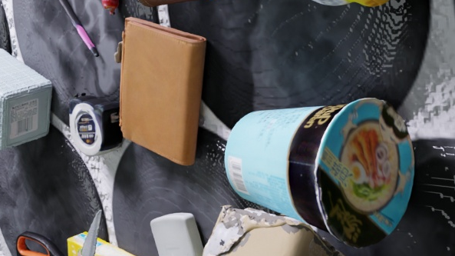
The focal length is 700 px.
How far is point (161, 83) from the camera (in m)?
0.70
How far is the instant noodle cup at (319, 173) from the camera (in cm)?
56.0
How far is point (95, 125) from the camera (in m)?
0.79
